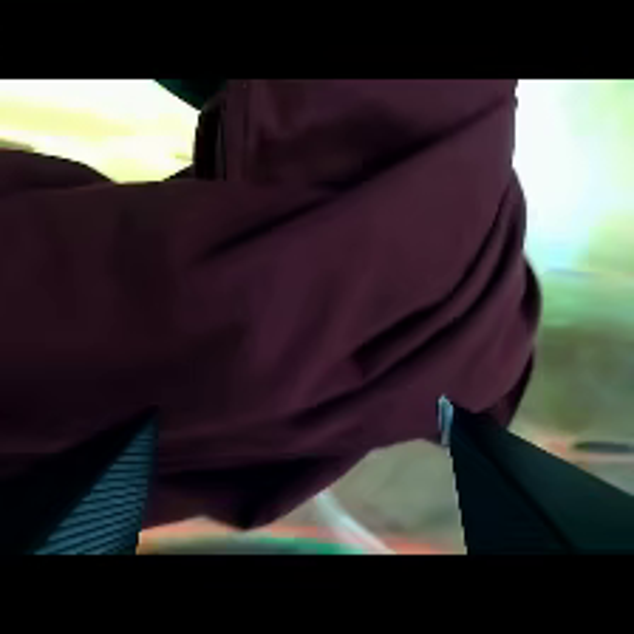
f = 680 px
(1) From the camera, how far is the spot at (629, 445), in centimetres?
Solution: 38.4
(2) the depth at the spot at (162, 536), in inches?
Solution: 12.4
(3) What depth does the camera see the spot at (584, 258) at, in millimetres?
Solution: 348
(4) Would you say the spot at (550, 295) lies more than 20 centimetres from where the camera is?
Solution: yes
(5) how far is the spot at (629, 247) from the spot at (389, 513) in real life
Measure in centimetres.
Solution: 18.6
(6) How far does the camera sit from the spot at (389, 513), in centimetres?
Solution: 34.9
